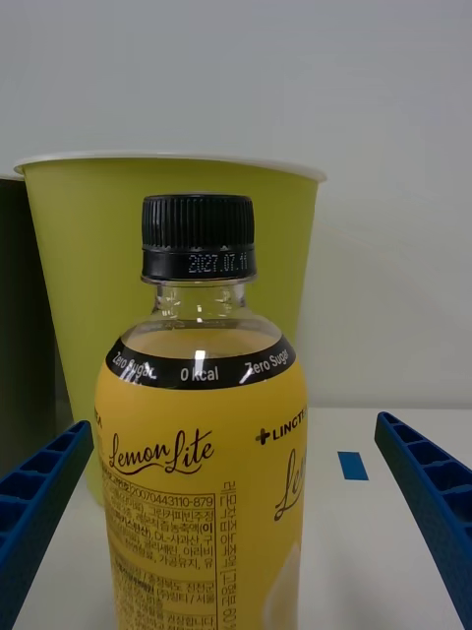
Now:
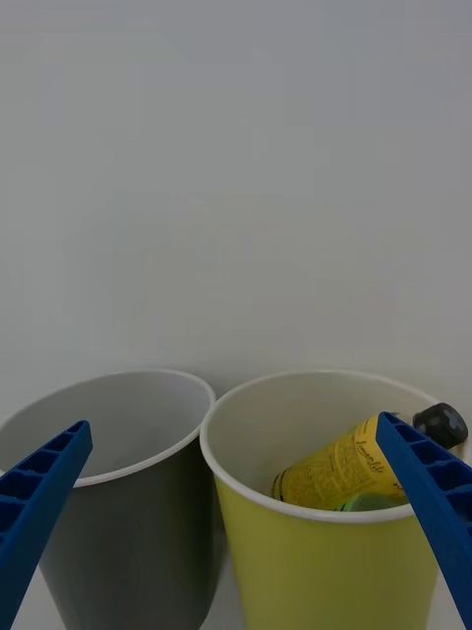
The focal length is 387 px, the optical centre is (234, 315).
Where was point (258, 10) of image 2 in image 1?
out of view
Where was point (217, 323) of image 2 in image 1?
[71, 133]
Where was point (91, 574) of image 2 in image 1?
out of view
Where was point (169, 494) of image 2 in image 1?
out of view
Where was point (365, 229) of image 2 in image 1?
[235, 24]
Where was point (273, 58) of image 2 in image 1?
out of view
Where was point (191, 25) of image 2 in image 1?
out of view
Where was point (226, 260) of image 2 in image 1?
[82, 50]
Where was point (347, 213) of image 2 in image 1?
[217, 2]
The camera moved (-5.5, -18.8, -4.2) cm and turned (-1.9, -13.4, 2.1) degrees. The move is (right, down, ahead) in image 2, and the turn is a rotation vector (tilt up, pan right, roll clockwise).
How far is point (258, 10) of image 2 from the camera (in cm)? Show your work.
Same point in image 1: out of view, so can't triangulate
Depth ≈ 34.0 cm
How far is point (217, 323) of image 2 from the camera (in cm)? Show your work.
Same point in image 1: (71, 133)
Lens distortion: small
With the camera's turn undone = (71, 133) rotated by (1.9, 13.4, -2.1) degrees = (162, 134)
Parallax in y = 134 − 323 = -189 px
Pixels from centre = 134 − 315 = -181 px
Depth = (focal length × move down − pixels from centre × move ahead) ÷ parallax = (387 × (-18.8) − (-181) × (-4.2)) ÷ (-189) = (-7275.6 − 760.2) ÷ (-189) = -8035.8 ÷ (-189) = 42.5 cm
